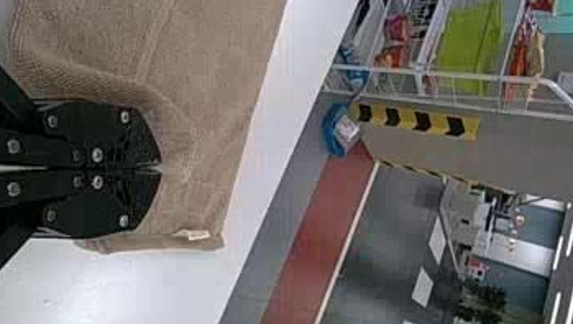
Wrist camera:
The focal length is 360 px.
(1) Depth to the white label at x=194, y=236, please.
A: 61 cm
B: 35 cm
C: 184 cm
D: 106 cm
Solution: B
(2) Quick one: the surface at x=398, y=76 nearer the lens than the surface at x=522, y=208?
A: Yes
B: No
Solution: A
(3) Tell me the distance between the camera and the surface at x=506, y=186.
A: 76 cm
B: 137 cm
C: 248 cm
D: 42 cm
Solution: C
